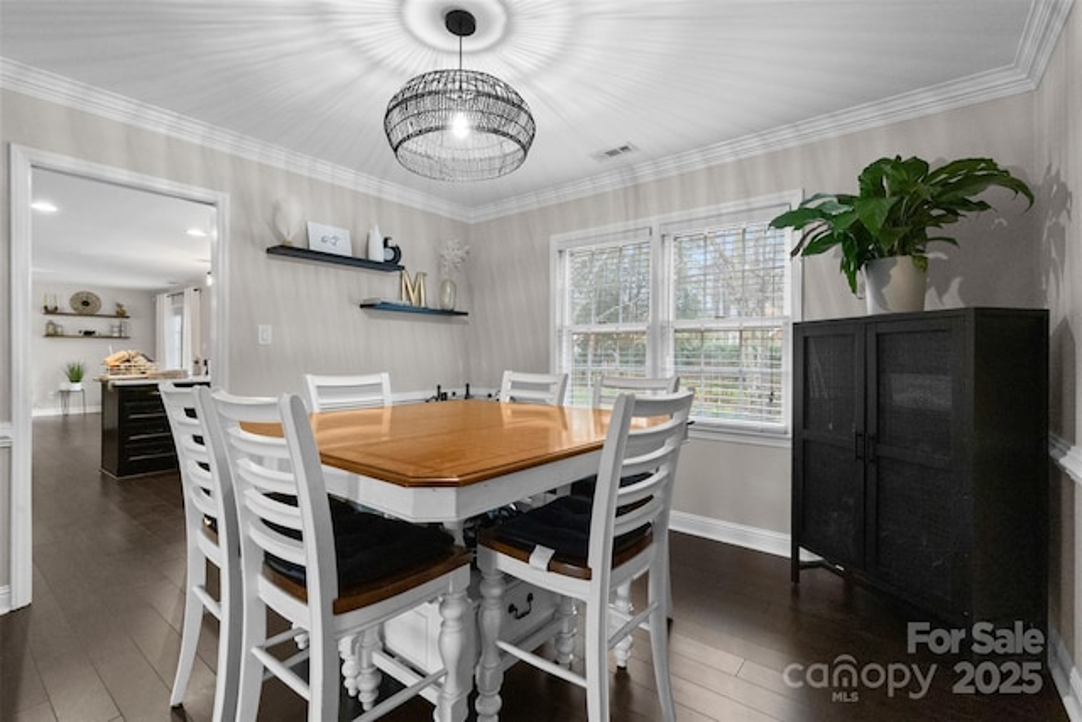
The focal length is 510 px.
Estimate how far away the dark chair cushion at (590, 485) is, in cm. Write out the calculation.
Edges: (576, 496), (647, 473)
Actual span ≈ 31.6 cm
Span in the image = √((647 - 576)² + (496 - 473)²) = 75 px
Depth = focal length × actual span / span in the image = 510 × 31.6 / 75 = 214.9 cm
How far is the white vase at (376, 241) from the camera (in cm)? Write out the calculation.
Edges: (376, 225), (376, 262)
Actual span ≈ 26.9 cm
Span in the image = 262 - 225 = 37 px
Depth = focal length × actual span / span in the image = 510 × 26.9 / 37 = 370.8 cm
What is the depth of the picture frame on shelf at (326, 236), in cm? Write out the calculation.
Edges: (306, 235), (351, 243)
Actual span ≈ 31.0 cm
Span in the image = √((351 - 306)² + (243 - 235)²) = 46 px
Depth = focal length × actual span / span in the image = 510 × 31.0 / 46 = 343.7 cm
